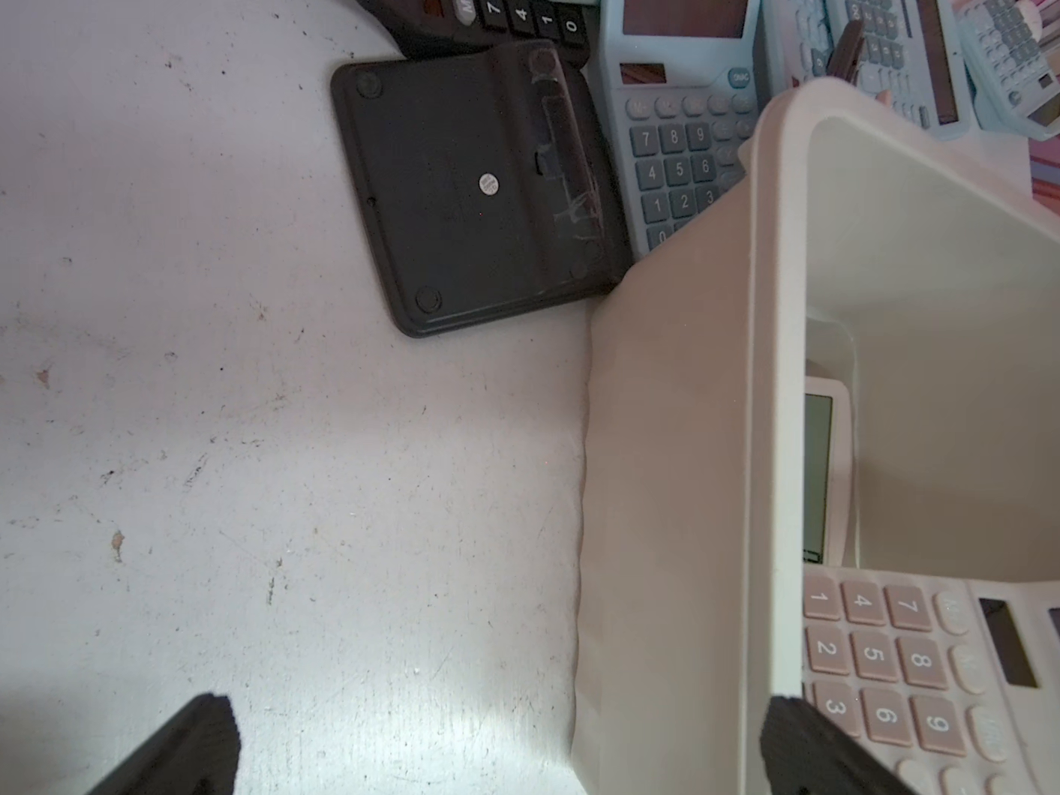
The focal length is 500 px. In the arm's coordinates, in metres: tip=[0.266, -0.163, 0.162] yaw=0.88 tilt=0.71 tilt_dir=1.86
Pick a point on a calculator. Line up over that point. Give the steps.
Calculator: pixel (1031, 701)
Going straight down, the gripper lands at: (382, 594)
Error right in the image ~ 0.212 m
Error up in the image ~ -0.030 m
Image right, in the arm's axes = (cos(yaw), sin(yaw)) = (cos(0.88), sin(0.88)) = (0.637, 0.771)
Image up, in the arm's axes = (-sin(yaw), cos(yaw)) = (-0.771, 0.637)
Move = error right * image right + error up * image up = 0.212 * (0.637, 0.771) + (-0.030) * (-0.771, 0.637) = (0.158, 0.144) m
Goal = tip + move = (0.266, -0.163) + (0.158, 0.144) = (0.424, -0.019) m
Length of the move = sqrt(0.158**2 + 0.144**2) = 0.214 m
Lined up to begin with (within 0.02 m)? 0.214 >= 0.02, so no
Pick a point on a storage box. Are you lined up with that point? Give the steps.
Storage box: pixel (876, 270)
Going straight down, the gripper lands at: (382, 594)
Error right in the image ~ 0.223 m
Error up in the image ~ 0.148 m
Image right, in the arm's axes = (cos(yaw), sin(yaw)) = (cos(0.88), sin(0.88)) = (0.637, 0.771)
Image up, in the arm's axes = (-sin(yaw), cos(yaw)) = (-0.771, 0.637)
Move = error right * image right + error up * image up = 0.223 * (0.637, 0.771) + 0.148 * (-0.771, 0.637) = (0.028, 0.266) m
Goal = tip + move = (0.266, -0.163) + (0.028, 0.266) = (0.294, 0.103) m
Length of the move = sqrt(0.028**2 + 0.266**2) = 0.267 m
Lined up (within 0.02 m)? 0.267 >= 0.02, so no
